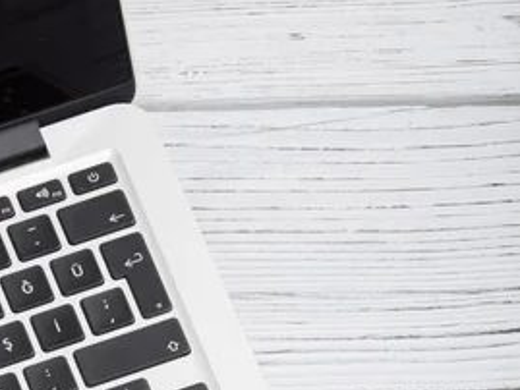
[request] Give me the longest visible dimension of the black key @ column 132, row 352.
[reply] 40 mm
